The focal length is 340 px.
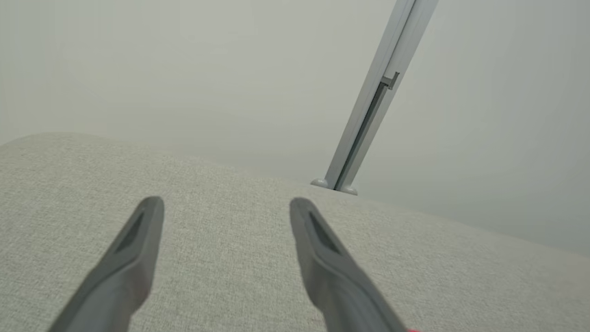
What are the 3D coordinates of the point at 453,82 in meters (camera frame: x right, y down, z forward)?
(0.312, -0.166, 0.741)

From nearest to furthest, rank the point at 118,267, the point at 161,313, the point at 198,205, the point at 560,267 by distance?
the point at 118,267 → the point at 161,313 → the point at 198,205 → the point at 560,267

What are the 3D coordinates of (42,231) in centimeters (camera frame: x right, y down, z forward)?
(-20.7, 5.4, 24.3)

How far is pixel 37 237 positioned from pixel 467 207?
2.867 ft

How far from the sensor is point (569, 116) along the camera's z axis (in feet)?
2.525

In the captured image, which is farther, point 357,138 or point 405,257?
point 357,138

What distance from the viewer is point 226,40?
69.3cm

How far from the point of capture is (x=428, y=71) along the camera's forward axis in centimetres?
73.1

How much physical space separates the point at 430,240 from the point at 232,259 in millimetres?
253

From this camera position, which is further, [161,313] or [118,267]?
[161,313]

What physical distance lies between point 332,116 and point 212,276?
1.840ft

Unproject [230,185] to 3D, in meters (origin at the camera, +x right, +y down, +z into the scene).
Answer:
(-0.080, 0.025, 0.406)

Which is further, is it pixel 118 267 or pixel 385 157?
pixel 385 157

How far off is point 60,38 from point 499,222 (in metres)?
1.104

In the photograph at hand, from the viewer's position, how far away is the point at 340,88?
740mm

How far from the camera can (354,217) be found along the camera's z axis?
42.3cm

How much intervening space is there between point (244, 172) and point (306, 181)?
0.383 meters

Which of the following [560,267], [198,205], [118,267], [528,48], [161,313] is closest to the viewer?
[118,267]

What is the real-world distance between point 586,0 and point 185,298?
33.21 inches

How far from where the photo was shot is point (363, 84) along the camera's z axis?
0.736 metres

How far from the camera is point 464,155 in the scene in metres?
0.806

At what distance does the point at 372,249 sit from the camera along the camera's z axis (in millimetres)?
361

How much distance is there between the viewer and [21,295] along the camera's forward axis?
189 millimetres
